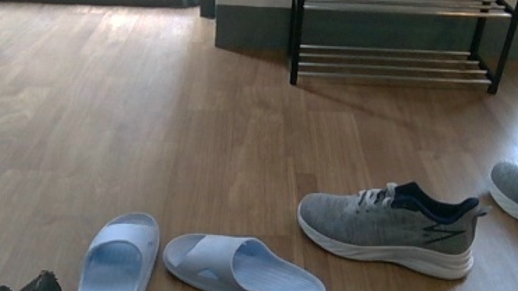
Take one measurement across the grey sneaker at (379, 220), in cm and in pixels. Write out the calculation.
Actual span: about 25.4 cm
Edge pixels: (300, 203), (472, 240)
Apparent span = sqrt((472 - 300)^2 + (240 - 203)^2) = 176 px
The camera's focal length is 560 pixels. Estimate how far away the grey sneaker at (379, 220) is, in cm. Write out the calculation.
Distance = focal length * actual span / apparent span = 560 * 25.4 / 176 = 80.8 cm
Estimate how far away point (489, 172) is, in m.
1.01
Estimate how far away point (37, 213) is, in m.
0.90
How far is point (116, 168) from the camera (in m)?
1.01
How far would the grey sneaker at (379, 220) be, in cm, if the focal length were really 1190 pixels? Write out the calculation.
Distance = focal length * actual span / apparent span = 1190 * 25.4 / 176 = 171.7 cm
